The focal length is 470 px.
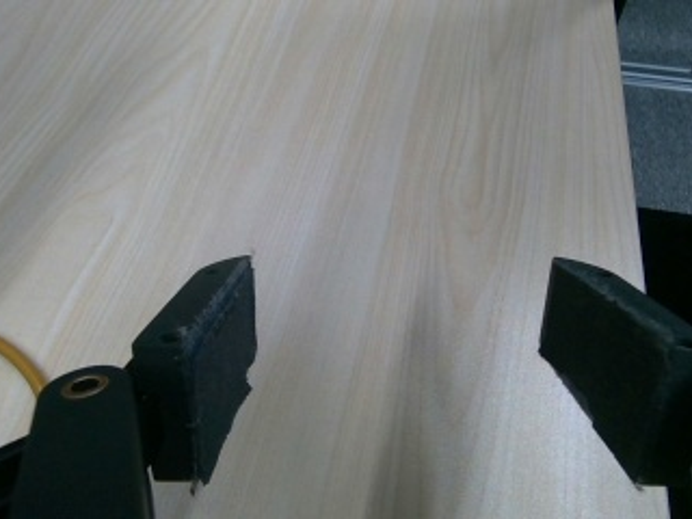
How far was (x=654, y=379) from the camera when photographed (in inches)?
2.77

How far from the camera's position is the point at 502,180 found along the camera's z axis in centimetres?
21.6

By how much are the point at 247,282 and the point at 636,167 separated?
1.198 metres

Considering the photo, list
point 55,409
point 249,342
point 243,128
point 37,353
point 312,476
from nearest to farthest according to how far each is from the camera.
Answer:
point 55,409, point 249,342, point 312,476, point 37,353, point 243,128

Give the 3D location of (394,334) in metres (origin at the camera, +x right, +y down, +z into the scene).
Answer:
(0.019, 0.029, 0.180)

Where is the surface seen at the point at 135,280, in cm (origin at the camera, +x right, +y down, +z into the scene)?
(-8.9, 0.9, 20.0)

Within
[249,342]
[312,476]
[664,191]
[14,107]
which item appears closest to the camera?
[249,342]

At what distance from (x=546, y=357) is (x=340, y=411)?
0.082 metres

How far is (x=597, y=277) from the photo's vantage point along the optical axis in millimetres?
90

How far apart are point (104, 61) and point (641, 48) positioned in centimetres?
145.6

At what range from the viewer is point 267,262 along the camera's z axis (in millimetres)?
201

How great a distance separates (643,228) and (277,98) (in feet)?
1.061

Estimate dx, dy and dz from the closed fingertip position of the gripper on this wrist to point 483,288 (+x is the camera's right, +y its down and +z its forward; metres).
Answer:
(0.043, 0.004, 0.075)

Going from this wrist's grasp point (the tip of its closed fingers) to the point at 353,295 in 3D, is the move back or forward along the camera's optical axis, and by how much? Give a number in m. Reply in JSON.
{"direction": "forward", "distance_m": 0.077}

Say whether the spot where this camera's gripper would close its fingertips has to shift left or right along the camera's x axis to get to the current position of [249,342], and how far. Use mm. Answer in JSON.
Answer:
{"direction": "left", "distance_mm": 34}

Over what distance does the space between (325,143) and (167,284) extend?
0.330 ft

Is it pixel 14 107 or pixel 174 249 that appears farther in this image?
pixel 14 107

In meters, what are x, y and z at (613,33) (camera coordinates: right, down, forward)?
(0.156, -0.132, 0.267)

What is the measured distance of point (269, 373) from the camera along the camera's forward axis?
0.175m

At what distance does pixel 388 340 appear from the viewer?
179 mm

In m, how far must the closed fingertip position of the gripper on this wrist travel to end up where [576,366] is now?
0.042

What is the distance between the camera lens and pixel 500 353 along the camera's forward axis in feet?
0.569

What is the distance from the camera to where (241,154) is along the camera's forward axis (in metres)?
0.235

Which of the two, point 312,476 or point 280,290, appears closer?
point 312,476

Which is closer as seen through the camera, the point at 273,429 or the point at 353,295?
the point at 273,429

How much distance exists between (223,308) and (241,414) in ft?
0.315

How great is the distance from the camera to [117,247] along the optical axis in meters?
0.210
